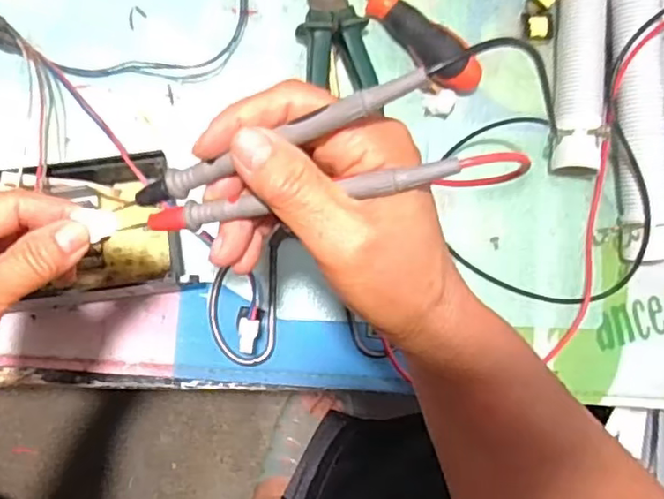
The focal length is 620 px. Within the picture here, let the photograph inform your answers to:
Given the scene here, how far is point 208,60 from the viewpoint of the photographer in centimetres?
45.7

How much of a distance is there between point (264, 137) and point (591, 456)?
0.634 ft

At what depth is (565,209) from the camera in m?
0.500

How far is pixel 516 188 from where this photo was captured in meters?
0.493

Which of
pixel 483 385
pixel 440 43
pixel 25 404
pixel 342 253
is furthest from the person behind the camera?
pixel 25 404

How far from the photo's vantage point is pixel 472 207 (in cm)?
48.4

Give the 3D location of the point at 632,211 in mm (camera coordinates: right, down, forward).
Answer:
(217, -28, 484)

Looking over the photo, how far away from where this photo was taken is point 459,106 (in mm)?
489

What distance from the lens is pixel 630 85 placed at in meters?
0.477

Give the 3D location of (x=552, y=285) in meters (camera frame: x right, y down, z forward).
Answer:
(0.161, 0.027, 0.487)

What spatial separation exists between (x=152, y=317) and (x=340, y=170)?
0.808 ft

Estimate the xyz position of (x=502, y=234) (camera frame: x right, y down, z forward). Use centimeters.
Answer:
(12.5, -1.2, 48.5)

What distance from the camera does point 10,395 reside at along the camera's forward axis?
0.690 meters

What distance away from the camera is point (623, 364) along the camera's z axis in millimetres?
500

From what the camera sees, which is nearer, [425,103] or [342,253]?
[342,253]

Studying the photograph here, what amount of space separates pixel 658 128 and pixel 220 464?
21.56 inches

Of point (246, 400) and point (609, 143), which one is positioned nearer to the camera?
point (609, 143)

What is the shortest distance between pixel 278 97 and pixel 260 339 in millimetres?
243

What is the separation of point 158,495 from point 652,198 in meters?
0.579

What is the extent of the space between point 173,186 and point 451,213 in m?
0.279

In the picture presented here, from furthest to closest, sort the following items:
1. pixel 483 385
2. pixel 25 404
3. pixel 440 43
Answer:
pixel 25 404, pixel 440 43, pixel 483 385

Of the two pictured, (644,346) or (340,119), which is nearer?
(340,119)

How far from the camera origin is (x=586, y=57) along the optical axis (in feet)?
1.581
